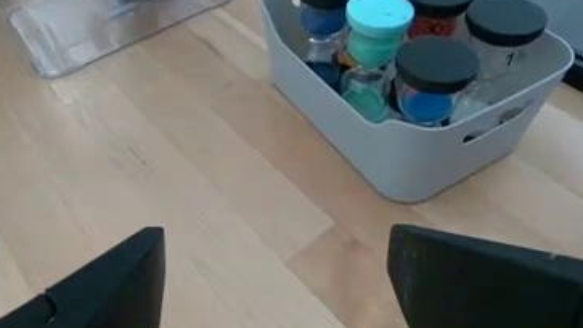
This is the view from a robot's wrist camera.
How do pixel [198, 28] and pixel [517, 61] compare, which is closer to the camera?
pixel [517, 61]
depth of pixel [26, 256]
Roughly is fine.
about 13 inches
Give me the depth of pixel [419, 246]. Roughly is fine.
about 4 inches
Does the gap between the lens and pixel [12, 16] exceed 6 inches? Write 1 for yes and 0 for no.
1
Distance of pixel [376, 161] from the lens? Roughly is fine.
about 14 inches
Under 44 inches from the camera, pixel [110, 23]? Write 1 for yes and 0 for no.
1
